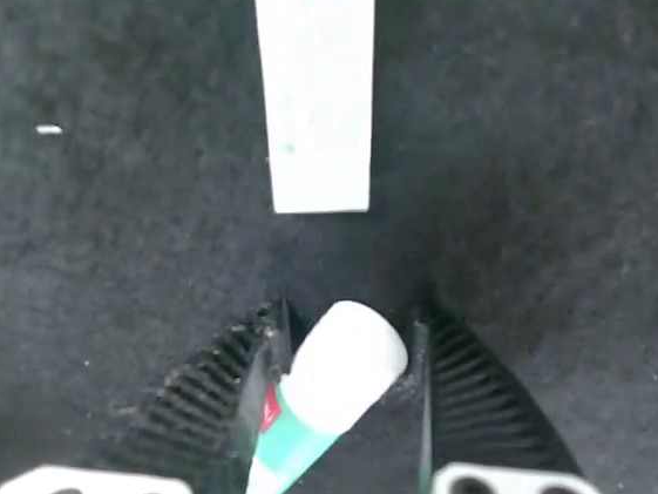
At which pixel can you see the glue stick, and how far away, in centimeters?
(345, 369), 11.8 centimeters

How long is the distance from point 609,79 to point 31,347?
13.9 centimetres

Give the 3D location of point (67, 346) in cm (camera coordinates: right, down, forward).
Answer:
(-6.4, 2.5, 13.1)

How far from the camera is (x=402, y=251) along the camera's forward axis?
0.371 ft

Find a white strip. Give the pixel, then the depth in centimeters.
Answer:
[313,88], 9.5 centimeters

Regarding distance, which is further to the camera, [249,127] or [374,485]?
[374,485]

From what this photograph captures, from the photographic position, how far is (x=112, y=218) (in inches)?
4.34

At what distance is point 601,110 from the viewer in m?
0.095

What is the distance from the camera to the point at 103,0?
0.286 feet

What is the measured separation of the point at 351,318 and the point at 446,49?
60 mm

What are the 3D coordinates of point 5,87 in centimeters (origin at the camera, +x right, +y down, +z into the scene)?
(-5.8, -2.9, 9.5)

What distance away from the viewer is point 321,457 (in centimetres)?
15.3

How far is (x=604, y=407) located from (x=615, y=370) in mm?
14

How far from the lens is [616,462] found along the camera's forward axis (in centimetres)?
15.0

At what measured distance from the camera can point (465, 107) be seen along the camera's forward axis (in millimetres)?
96

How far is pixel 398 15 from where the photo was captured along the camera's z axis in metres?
0.088

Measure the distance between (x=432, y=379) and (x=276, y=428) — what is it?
48 millimetres

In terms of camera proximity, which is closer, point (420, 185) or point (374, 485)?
point (420, 185)
